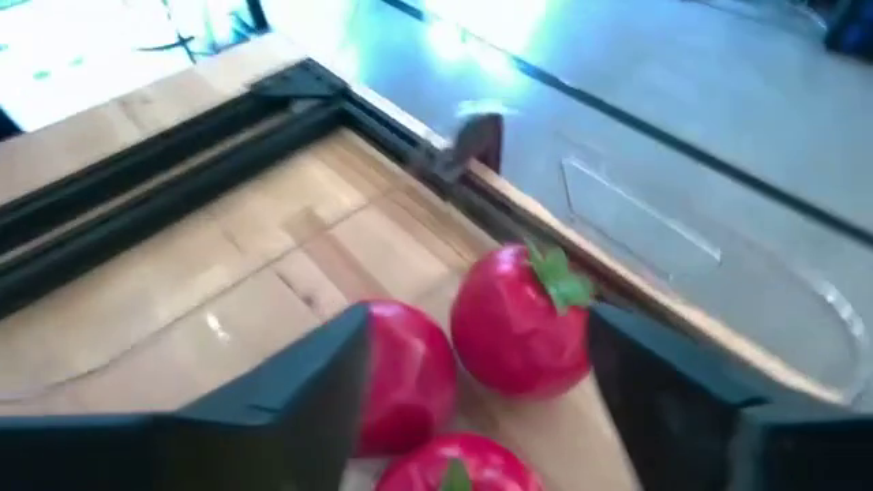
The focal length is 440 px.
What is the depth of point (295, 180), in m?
0.326
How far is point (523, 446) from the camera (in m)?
0.210
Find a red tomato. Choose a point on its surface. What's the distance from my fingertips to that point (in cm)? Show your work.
Where the fingertips would meet: pixel (487, 322), depth ≈ 10.9 cm
Red tomato: pixel (520, 318), depth ≈ 18.4 cm
Ahead = object depth - fingertip depth = 18.4 - 10.9 = 7.5 cm
Right of the fingertips ≈ 2.1 cm
Down from the fingertips ≈ 1.1 cm
Total distance = sqrt(ahead^2 + right^2 + down^2) = sqrt(7.5^2 + 2.1^2 + 1.1^2) = 7.9 cm
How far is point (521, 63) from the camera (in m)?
2.034
